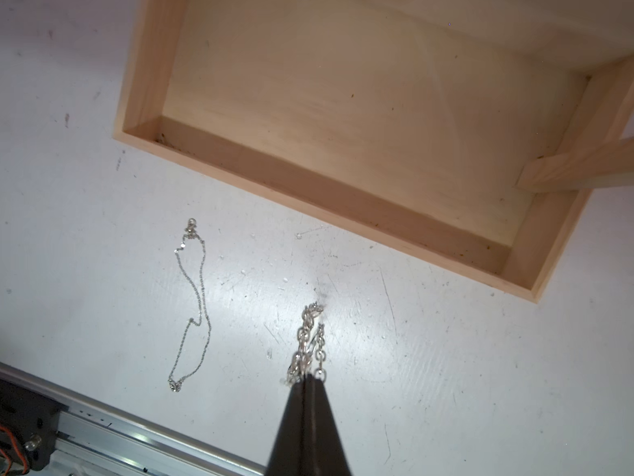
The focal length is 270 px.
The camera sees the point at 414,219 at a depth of 21.3 cm.
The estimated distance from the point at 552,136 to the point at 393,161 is 10.8 cm.
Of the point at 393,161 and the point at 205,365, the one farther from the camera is the point at 205,365.
